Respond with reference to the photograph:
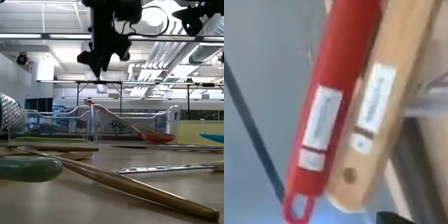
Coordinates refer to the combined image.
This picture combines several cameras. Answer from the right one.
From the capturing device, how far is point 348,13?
209mm

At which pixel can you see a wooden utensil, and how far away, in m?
[400,52], 0.202 m

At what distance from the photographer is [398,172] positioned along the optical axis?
36.1cm

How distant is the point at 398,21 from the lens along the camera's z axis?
0.201 meters

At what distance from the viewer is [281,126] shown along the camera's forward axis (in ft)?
6.069

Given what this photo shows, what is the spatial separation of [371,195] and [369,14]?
0.083 m

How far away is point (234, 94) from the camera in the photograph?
1.921 m

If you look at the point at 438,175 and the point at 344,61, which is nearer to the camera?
the point at 344,61

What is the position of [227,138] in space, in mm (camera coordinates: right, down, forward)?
(-517, 127, 2125)

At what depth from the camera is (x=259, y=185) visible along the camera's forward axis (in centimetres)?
215.0

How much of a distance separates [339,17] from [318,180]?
77mm

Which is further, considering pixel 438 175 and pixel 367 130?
pixel 438 175

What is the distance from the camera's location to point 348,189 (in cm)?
22.0

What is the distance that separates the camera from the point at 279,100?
1783mm

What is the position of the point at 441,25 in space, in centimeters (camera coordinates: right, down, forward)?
(6.3, -5.2, 30.2)

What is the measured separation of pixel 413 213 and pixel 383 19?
0.211 metres

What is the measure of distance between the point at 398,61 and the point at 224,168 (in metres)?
2.169

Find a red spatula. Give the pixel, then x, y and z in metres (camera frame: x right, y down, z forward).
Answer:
(330,94), at (-0.003, -0.007, 0.212)
